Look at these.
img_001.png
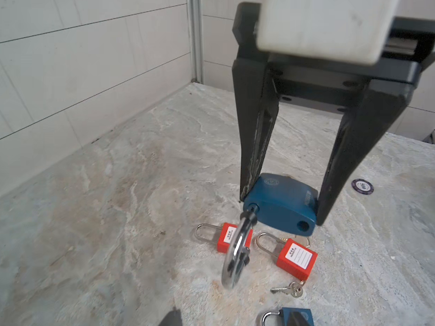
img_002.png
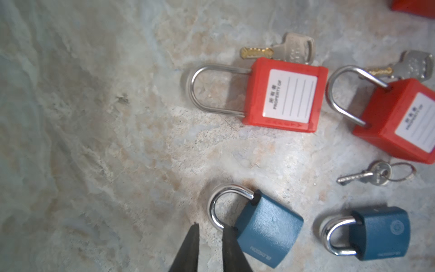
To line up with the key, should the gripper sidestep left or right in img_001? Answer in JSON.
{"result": "right"}
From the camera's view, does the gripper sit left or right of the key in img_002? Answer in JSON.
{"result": "left"}
